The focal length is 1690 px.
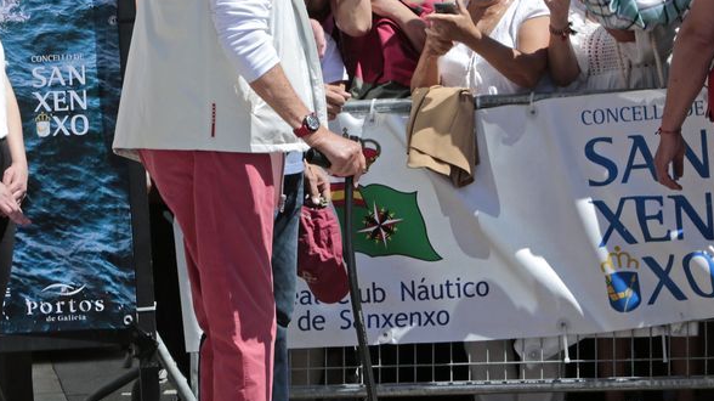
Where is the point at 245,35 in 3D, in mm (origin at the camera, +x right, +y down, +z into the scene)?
(-296, -438, 4498)

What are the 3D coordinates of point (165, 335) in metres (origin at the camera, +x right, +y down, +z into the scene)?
(-0.73, 0.52, 6.45)

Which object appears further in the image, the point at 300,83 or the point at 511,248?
the point at 511,248

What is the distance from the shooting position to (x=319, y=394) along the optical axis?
593 centimetres

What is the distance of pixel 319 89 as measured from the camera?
4817 mm

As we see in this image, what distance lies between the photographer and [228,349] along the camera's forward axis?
4764 mm

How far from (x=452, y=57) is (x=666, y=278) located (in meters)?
1.07

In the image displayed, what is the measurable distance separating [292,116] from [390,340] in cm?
162

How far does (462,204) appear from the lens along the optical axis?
592 cm

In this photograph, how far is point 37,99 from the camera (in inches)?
220

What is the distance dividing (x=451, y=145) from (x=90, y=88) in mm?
1245

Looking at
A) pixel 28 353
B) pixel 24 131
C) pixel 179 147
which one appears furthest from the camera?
pixel 28 353

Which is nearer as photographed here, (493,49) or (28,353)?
(493,49)

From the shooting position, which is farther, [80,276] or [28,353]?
[28,353]

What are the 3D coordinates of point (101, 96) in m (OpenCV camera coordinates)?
(-0.85, -0.35, 5.62)

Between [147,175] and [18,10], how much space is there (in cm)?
71

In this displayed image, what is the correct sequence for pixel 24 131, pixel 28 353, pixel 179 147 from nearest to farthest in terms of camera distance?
pixel 179 147
pixel 24 131
pixel 28 353

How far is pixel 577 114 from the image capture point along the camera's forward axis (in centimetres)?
589

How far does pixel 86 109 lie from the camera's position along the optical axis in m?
5.62

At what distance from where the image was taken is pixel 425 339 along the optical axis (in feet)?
19.4

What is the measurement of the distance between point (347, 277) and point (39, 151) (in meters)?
1.14

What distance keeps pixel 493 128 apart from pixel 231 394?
63.8 inches

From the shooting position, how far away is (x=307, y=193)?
17.7 ft
